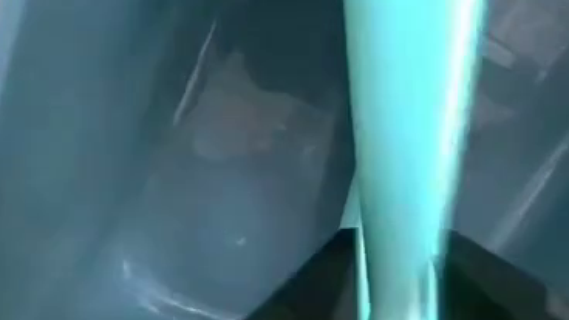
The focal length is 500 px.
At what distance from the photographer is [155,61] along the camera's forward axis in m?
0.135

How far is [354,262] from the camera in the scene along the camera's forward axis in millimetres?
89

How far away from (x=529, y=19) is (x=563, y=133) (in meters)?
0.038

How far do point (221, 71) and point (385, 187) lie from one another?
7.7cm

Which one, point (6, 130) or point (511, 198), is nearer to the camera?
point (6, 130)

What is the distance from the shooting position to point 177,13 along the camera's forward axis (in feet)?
0.432

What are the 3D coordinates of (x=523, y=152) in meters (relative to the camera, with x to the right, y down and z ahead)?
(0.073, -0.002, 0.146)

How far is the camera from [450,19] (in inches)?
2.63

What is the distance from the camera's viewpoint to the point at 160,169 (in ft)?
0.517

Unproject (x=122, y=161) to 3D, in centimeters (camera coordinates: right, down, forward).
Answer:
(-4.3, 0.0, 14.4)

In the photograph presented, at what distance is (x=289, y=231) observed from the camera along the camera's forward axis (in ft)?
0.545

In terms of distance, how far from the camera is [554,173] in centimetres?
14.7

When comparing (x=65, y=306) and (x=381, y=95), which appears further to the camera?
(x=65, y=306)

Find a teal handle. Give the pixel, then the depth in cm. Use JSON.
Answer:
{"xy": [412, 68], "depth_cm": 6.9}

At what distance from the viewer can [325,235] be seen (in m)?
0.166

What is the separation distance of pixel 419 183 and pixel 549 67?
0.084 meters

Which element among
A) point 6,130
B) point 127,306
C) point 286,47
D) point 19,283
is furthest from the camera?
point 127,306

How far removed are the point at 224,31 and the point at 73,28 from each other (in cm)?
6.3
